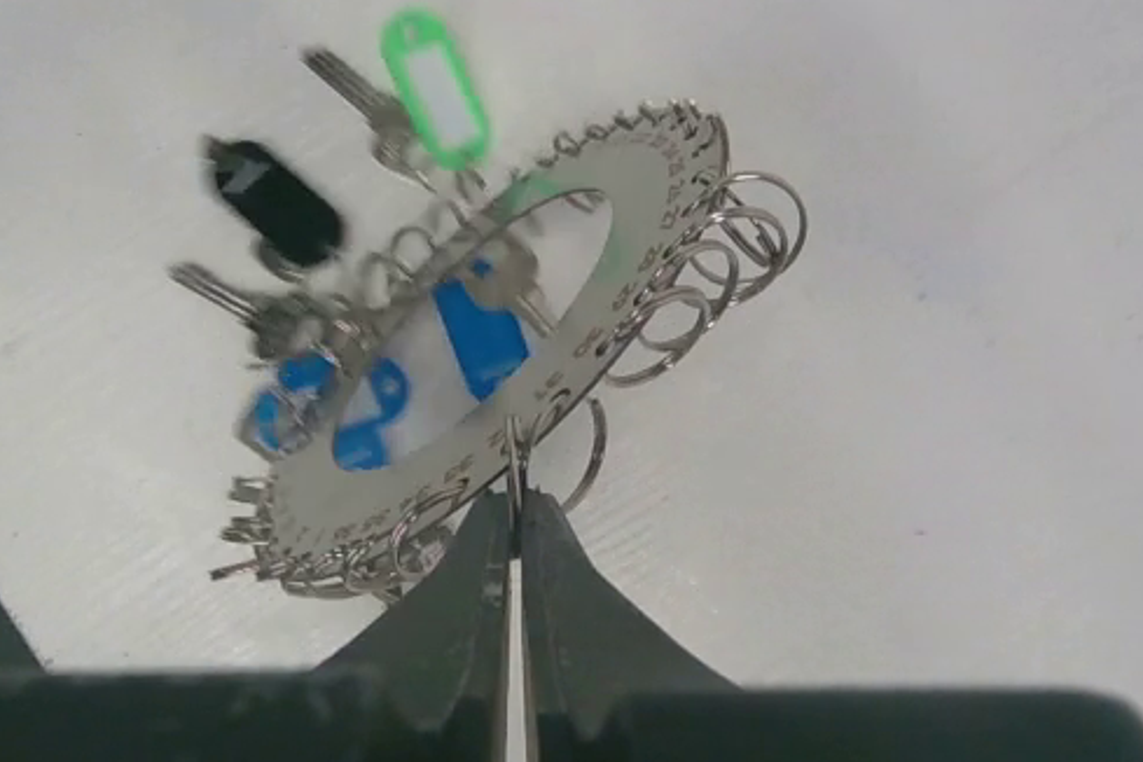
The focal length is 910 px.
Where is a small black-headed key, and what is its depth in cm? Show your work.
Pixel: (300, 225)
Edge pixels: (203, 149), (329, 261)
Apparent size = sqrt((329 - 203)^2 + (261 - 149)^2) = 169 px
True size ≈ 5.2 cm
Distance from the camera = focal length * true size / apparent size = 910 * 5.2 / 169 = 28.0 cm
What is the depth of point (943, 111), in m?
0.30
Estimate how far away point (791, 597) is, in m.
0.30
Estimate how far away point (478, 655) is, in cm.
8.3
